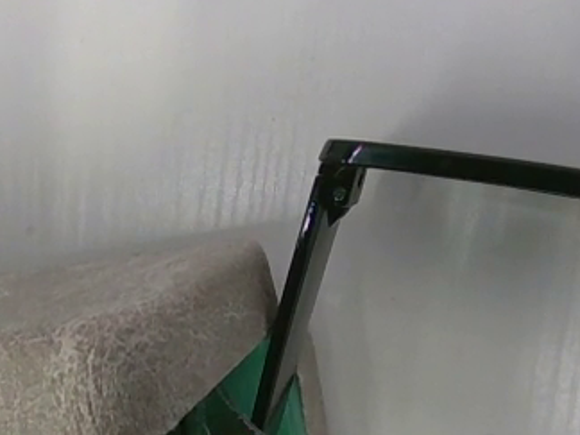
How far is the surface at [33, 416] from where the picture was taken?
[A] 3.3 inches
[B] 13.1 inches
[C] 6.6 inches
[D] 1.7 inches
[A]
Which has the lower depth value, the surface at [142, 323] or the surface at [283, 183]?
[A] the surface at [142, 323]
[B] the surface at [283, 183]
[A]
is the surface at [539, 414] nearer to camera compared to the surface at [38, 36]
[A] Yes
[B] No
[A]
How far apart are the surface at [283, 183] and the surface at [562, 183] in real space, point to point?
[A] 2.3 inches
[B] 1.6 inches
[C] 1.0 inches
[A]
Who's closer to the camera, the surface at [562, 183] or the surface at [27, 126]?
[A] the surface at [27, 126]
[B] the surface at [562, 183]
[B]
